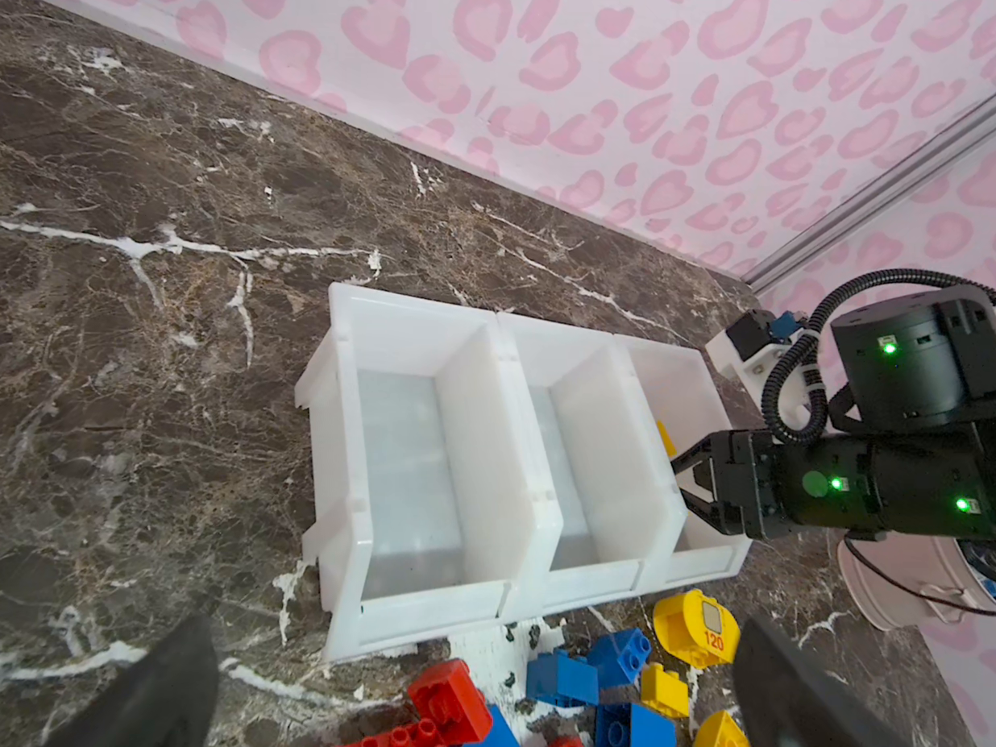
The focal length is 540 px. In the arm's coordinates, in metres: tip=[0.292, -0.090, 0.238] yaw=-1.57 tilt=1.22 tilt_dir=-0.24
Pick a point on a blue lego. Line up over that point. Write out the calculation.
Blue lego: at (562, 679)
Going straight down, the gripper lands at: (201, 742)
Error right in the picture ≈ 0.190 m
Error up in the picture ≈ 0.034 m
Picture right, in the arm's axes = (cos(yaw), sin(yaw)) = (cos(-1.57), sin(-1.57)) = (0.001, -1.000)
Picture up, in the arm's axes = (-sin(yaw), cos(yaw)) = (1.000, 0.001)
Move = error right · picture right + error up · picture up = 0.190 · (0.001, -1.000) + 0.034 · (1.000, 0.001) = (0.034, -0.190) m
Target = tip + move = (0.292, -0.090) + (0.034, -0.190) = (0.326, -0.280) m
Distance to move = √(0.034² + (-0.190)²) = 0.193 m
Already lined up (within 0.02 m)? 0.193 ≥ 0.02, so no
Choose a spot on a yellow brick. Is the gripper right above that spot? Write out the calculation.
Yellow brick: at (696, 626)
Going straight down, the gripper lands at: (201, 742)
Error right in the picture ≈ 0.324 m
Error up in the picture ≈ 0.077 m
Picture right, in the arm's axes = (cos(yaw), sin(yaw)) = (cos(-1.57), sin(-1.57)) = (0.001, -1.000)
Picture up, in the arm's axes = (-sin(yaw), cos(yaw)) = (1.000, 0.001)
Move = error right · picture right + error up · picture up = 0.324 · (0.001, -1.000) + 0.077 · (1.000, 0.001) = (0.077, -0.324) m
Target = tip + move = (0.292, -0.090) + (0.077, -0.324) = (0.369, -0.414) m
Distance to move = √(0.077² + (-0.324)²) = 0.333 m
Lined up (within 0.02 m)? 0.333 ≥ 0.02, so no
